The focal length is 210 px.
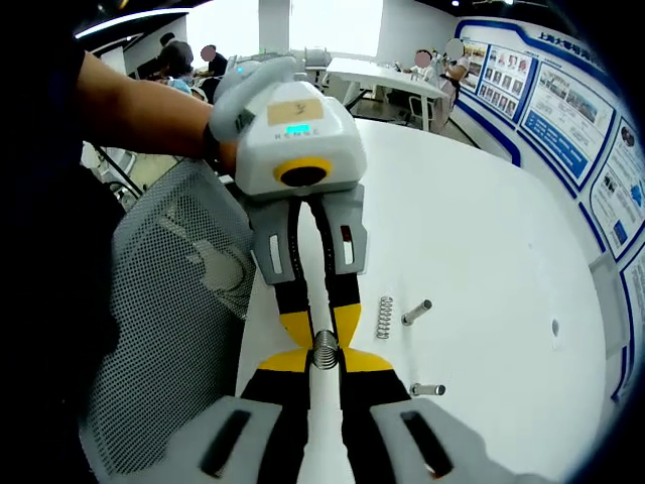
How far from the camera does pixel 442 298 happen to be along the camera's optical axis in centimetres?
26.5

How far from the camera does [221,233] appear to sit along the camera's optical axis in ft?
0.844

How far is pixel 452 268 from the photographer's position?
0.295 metres

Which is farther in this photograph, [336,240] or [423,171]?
[423,171]

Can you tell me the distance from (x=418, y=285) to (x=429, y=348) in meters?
0.090

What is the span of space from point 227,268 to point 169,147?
0.176 meters

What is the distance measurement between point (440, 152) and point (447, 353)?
548 mm

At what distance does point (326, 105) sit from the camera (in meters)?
0.082

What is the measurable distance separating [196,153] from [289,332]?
211mm

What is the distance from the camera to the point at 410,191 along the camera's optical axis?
1.297ft

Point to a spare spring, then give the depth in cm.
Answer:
(384, 317), 24.8 cm

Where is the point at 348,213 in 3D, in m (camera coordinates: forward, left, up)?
(0.144, -0.015, 0.024)

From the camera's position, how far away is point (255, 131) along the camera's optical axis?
0.257 ft

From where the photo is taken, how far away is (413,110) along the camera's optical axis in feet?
5.956

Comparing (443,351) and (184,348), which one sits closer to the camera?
(184,348)

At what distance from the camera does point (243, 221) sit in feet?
0.942

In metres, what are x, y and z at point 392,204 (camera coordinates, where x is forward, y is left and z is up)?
(0.367, -0.120, 0.081)

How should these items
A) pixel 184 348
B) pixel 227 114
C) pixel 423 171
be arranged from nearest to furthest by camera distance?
pixel 227 114 → pixel 184 348 → pixel 423 171
